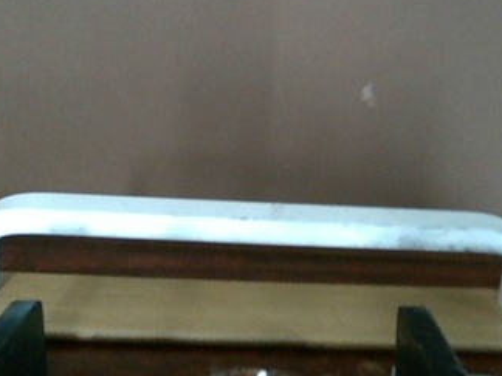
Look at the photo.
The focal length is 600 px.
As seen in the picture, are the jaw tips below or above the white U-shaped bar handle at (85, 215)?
below

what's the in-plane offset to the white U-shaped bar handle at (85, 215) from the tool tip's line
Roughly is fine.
5 centimeters left and 3 centimeters up

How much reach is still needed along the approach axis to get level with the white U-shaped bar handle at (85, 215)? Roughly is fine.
3 centimeters

